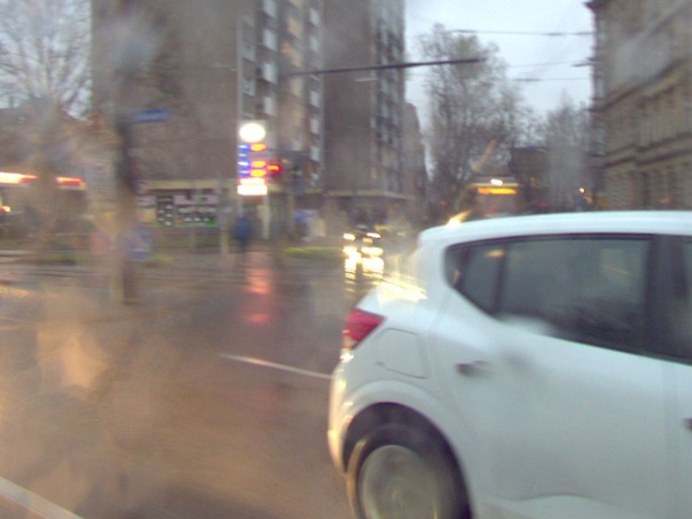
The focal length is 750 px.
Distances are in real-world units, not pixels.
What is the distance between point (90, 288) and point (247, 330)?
344 cm

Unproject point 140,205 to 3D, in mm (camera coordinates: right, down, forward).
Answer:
(-7882, -2059, 29101)

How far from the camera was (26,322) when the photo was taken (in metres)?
11.7

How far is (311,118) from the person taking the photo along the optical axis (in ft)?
257

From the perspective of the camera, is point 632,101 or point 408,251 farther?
point 632,101

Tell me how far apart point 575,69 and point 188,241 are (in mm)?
29688

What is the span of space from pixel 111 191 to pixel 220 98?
31481 millimetres

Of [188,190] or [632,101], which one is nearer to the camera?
[188,190]

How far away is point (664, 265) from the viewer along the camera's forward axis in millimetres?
2559

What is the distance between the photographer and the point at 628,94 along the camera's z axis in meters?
48.1

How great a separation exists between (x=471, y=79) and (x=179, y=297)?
40.1ft

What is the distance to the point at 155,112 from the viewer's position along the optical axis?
1205cm

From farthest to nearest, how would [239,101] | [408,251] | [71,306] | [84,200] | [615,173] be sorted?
1. [239,101]
2. [615,173]
3. [84,200]
4. [71,306]
5. [408,251]

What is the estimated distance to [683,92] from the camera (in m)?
36.8

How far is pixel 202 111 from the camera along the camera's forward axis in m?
58.5

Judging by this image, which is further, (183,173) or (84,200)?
(84,200)

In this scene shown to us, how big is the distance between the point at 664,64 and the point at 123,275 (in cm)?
3643

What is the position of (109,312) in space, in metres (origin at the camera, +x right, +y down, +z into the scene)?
(-3.74, 0.80, 12.11)

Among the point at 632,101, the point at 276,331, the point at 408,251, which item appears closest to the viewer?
the point at 408,251

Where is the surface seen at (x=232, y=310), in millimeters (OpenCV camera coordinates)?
(-1835, 800, 12286)

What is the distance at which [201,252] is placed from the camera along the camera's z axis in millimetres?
12383

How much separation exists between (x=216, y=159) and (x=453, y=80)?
1550 inches

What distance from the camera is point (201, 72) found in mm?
58465
